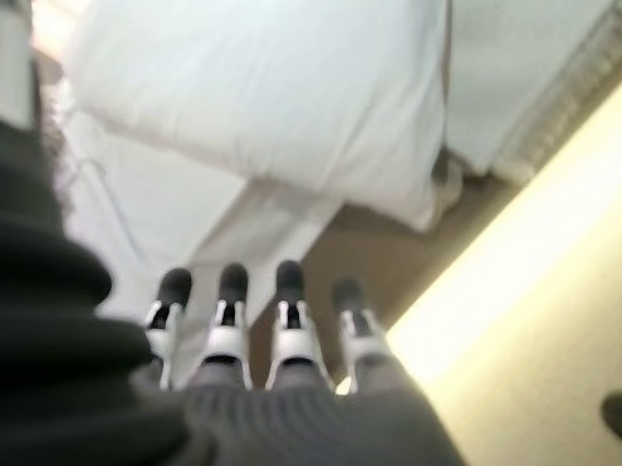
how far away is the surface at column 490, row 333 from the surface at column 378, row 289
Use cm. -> Around 20.2 centimetres.
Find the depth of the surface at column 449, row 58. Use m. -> Approximately 0.454 metres.
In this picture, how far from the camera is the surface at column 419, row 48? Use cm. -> Close to 41.8 centimetres.
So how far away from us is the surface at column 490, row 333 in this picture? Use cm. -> 62.2 centimetres from the camera.
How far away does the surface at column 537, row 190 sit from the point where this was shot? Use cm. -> 54.6 centimetres.
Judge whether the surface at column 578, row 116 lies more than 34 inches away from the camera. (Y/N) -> N
